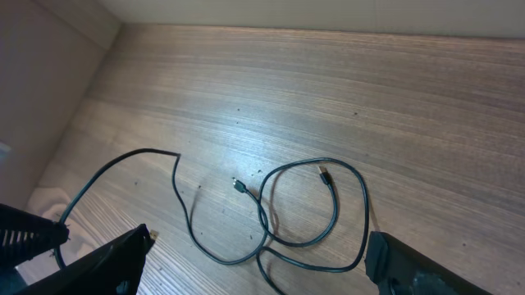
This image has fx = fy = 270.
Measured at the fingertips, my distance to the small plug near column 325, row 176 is 35 cm.
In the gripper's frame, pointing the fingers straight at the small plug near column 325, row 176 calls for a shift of 10 cm to the right and 15 cm down.
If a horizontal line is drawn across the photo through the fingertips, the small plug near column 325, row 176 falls above it.
